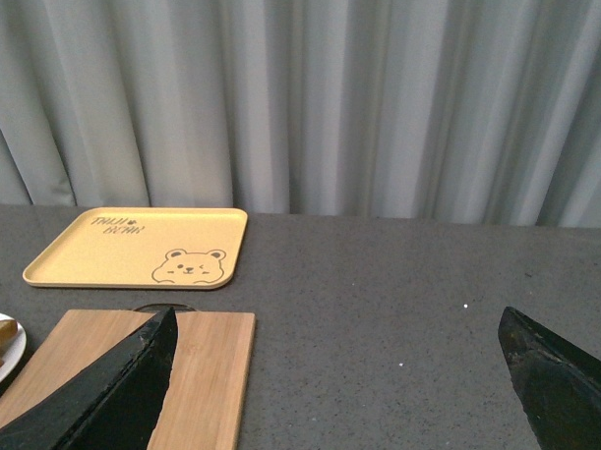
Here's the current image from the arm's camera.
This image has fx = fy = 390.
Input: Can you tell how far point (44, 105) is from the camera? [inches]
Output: about 26.5 in
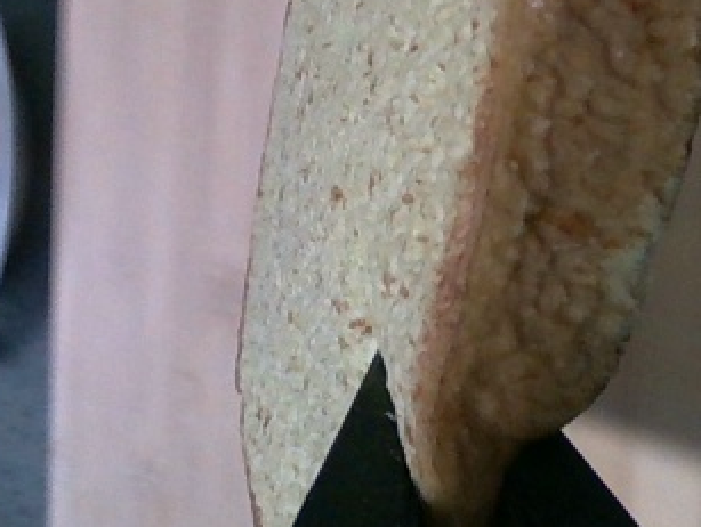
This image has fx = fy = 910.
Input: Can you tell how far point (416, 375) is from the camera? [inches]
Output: about 3.0 in
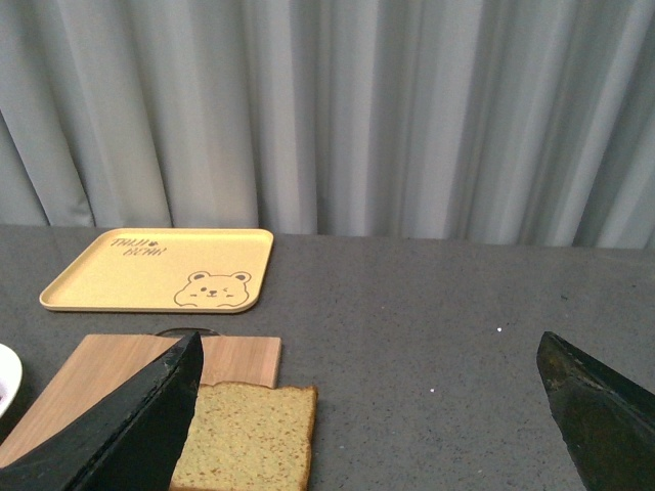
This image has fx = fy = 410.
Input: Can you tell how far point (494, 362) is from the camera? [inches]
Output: about 18.6 in
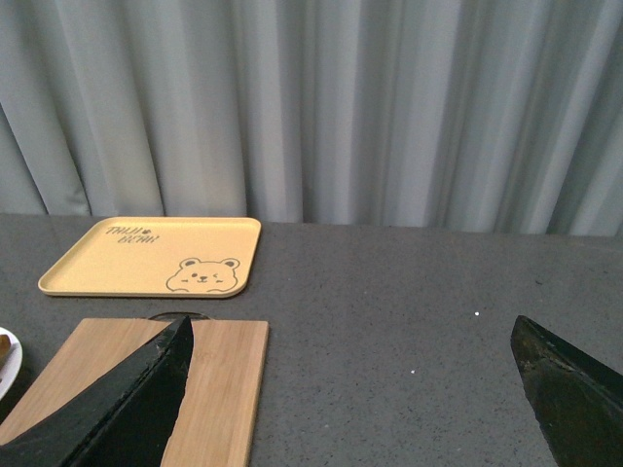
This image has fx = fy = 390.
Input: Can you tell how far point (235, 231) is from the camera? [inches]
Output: about 28.2 in
